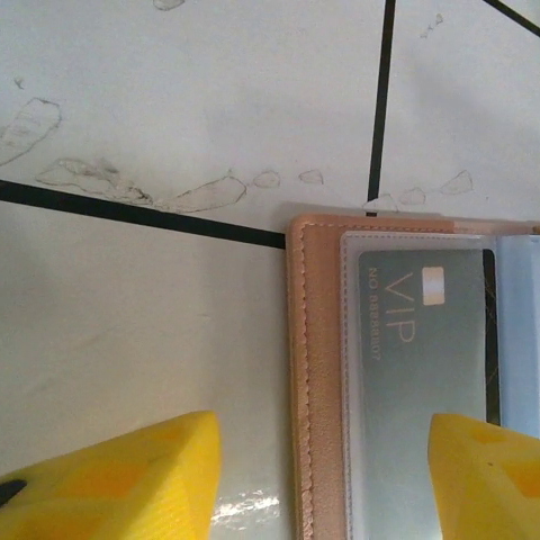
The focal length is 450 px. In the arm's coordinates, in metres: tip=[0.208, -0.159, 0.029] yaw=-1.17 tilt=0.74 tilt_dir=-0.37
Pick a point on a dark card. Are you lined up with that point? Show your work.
Dark card: pixel (425, 338)
Going straight down, the gripper lands at: (276, 411)
Error right in the image ≈ 0.043 m
Error up in the image ≈ 0.017 m
Image right, in the arm's axes = (cos(yaw), sin(yaw)) = (cos(-1.17), sin(-1.17)) = (0.390, -0.921)
Image up, in the arm's axes = (-sin(yaw), cos(yaw)) = (0.921, 0.390)
Move = error right × image right + error up × image up = 0.043 × (0.390, -0.921) + 0.017 × (0.921, 0.390) = (0.032, -0.033) m
New position = tip + move = (0.208, -0.159) + (0.032, -0.033) = (0.240, -0.192) m
Length of the move = √(0.032² + (-0.033)²) = 0.046 m
Lined up (within 0.02 m)? 0.046 ≥ 0.02, so no
